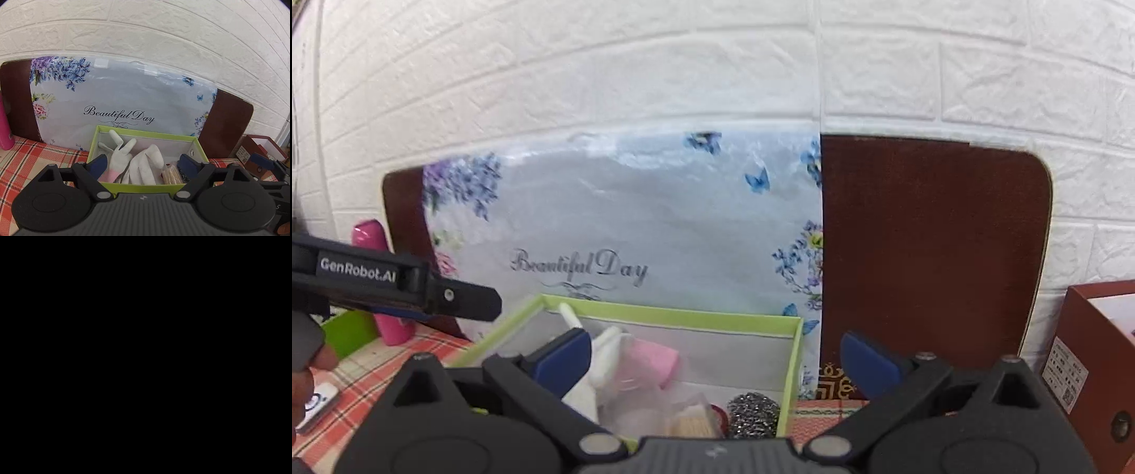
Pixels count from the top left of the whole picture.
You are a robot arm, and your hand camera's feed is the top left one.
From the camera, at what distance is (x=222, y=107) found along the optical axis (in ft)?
1.111

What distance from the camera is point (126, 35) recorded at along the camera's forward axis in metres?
0.243

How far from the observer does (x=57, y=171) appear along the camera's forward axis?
7.5 centimetres

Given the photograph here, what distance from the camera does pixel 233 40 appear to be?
0.253 metres

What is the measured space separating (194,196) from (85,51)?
0.315 m

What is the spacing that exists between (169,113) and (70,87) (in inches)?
9.63

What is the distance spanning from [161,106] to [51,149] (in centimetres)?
33.4

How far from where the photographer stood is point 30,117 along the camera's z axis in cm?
28.8

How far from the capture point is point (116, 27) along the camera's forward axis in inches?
9.11

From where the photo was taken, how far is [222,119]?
0.362 meters

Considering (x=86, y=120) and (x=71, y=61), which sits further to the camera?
(x=86, y=120)

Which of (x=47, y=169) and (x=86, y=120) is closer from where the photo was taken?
(x=47, y=169)

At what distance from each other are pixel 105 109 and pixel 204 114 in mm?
261

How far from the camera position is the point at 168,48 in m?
0.267

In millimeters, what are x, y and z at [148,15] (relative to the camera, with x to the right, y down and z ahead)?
(13, -231, 221)

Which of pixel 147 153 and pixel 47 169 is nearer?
pixel 47 169

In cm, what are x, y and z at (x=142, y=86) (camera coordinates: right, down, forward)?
(-0.1, -8.0, 28.7)
